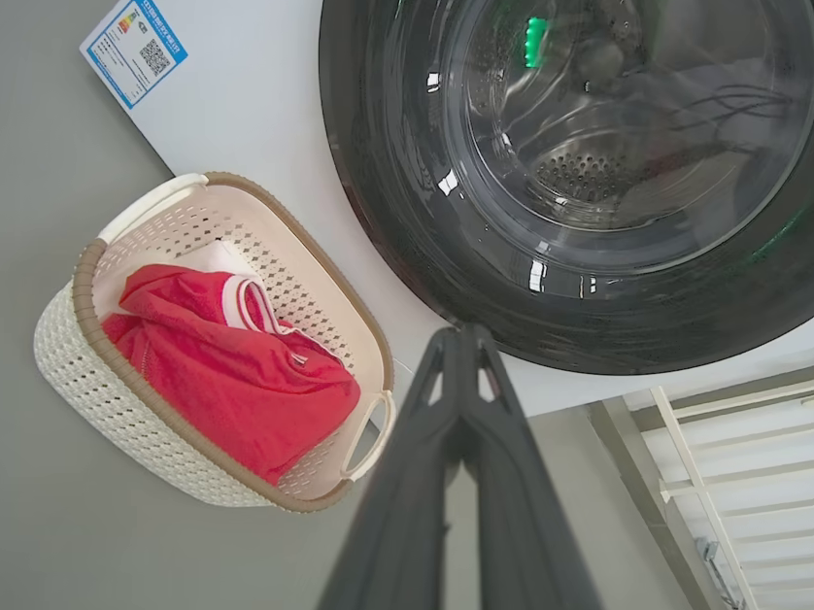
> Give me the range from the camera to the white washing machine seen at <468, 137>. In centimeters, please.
Measured from the camera, the white washing machine seen at <468, 137> is 41.3 centimeters away.
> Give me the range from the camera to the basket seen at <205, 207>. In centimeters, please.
Measured from the camera, the basket seen at <205, 207> is 42.8 centimeters away.
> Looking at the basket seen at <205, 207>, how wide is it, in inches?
The basket seen at <205, 207> is approximately 10.7 inches in width.
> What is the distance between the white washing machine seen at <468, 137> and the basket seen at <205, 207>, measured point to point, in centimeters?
The straight-line distance between the white washing machine seen at <468, 137> and the basket seen at <205, 207> is 24.7 centimeters.
